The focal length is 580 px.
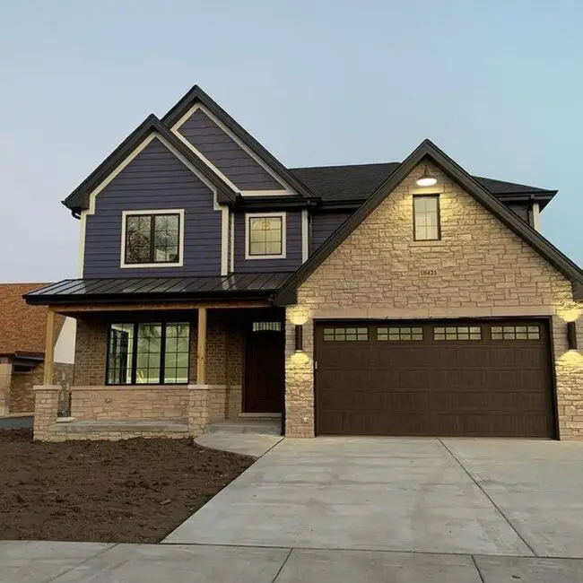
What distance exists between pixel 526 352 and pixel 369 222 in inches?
171

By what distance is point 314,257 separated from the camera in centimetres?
1275

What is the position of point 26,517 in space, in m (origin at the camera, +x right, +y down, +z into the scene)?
(-2.90, 2.47, 6.37)

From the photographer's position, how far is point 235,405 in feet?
48.4

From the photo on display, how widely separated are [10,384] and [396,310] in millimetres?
19566

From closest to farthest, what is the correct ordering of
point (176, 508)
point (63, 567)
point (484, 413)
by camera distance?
point (63, 567), point (176, 508), point (484, 413)

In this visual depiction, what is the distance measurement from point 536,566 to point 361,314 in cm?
812

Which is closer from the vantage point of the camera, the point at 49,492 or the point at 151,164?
the point at 49,492

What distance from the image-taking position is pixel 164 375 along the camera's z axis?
1491 cm

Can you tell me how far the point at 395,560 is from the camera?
4961mm

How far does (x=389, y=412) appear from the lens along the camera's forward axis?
1249 cm

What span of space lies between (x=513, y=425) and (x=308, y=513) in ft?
23.5

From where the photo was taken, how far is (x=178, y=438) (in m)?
12.9

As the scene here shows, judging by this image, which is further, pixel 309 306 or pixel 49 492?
pixel 309 306

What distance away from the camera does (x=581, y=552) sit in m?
5.18

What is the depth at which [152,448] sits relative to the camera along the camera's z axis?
11.6 meters

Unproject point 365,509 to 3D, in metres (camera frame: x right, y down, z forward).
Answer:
(0.85, 2.51, 6.72)

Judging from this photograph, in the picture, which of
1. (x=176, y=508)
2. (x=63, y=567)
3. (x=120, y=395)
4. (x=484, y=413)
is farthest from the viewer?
(x=120, y=395)

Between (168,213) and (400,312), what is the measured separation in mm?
6706

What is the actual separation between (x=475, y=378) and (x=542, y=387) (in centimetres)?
135

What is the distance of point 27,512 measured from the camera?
6.58 m

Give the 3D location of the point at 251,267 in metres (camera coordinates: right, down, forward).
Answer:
(-1.05, -0.62, 15.28)
